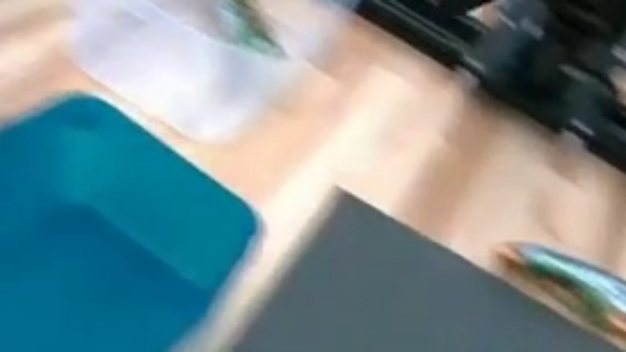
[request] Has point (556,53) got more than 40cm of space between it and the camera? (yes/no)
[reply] yes
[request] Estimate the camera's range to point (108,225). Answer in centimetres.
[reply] 43
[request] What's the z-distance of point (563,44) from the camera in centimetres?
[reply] 63
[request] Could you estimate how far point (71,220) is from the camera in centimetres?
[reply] 42
